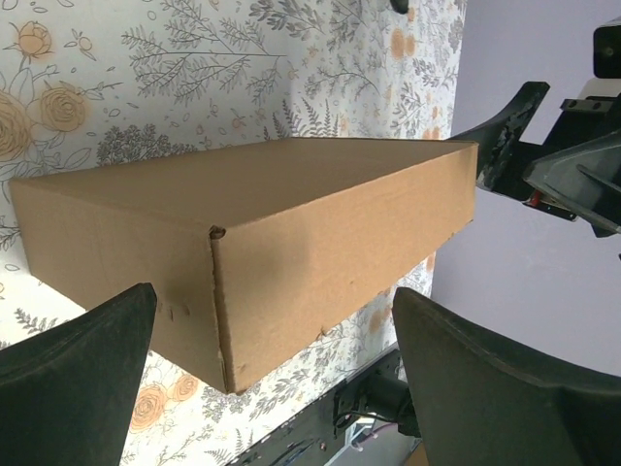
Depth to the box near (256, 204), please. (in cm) 15.5 cm
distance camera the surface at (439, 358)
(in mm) 107 mm
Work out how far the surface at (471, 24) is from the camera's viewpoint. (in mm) 780 mm
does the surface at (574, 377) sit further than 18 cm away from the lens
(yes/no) No
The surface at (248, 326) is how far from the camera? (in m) 0.141 m
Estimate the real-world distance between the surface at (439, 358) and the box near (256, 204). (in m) 0.083 m
